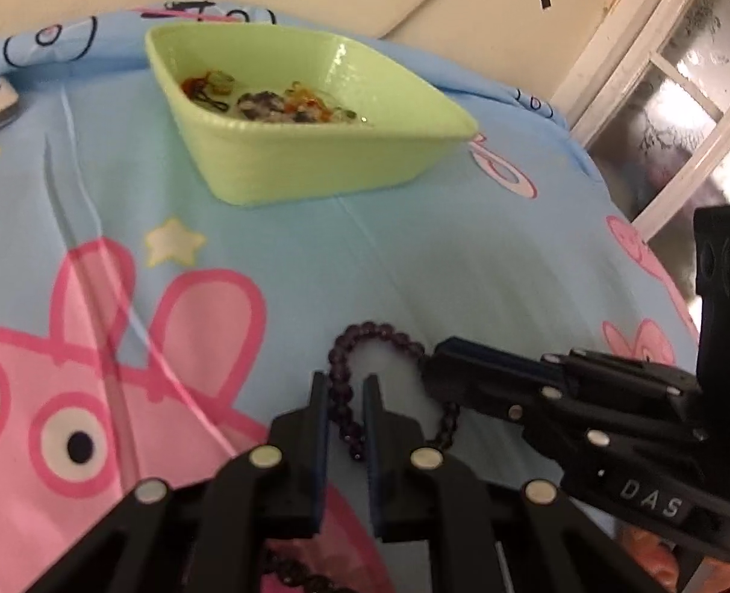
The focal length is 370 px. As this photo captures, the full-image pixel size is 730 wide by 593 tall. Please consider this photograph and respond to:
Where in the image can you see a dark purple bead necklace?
[368, 336]

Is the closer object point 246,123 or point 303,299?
point 246,123

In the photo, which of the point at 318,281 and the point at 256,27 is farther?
the point at 256,27

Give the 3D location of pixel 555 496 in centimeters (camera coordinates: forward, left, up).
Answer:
(6.4, -4.2, -4.3)

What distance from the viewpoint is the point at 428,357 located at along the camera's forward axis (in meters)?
0.150

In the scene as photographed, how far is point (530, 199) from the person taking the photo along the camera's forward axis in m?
0.298

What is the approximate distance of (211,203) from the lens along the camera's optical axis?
15.9 centimetres

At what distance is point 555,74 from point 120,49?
2.013ft

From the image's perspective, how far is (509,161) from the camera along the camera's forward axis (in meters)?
0.336

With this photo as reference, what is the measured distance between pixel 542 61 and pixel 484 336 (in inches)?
20.62

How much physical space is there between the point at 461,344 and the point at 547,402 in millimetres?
44

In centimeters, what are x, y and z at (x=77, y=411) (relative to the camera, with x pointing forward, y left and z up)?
(8.8, 9.1, -3.7)

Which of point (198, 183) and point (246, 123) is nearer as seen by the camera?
point (246, 123)

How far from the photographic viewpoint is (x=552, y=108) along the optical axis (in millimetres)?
485

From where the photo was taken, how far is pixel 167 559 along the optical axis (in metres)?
0.051

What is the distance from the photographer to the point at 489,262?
21.4 cm

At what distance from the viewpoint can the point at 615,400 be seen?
0.122 m

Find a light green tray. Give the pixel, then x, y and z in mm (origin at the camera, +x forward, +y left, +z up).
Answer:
[278,161], at (140, 34, 55)

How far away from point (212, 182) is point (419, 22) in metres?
0.337
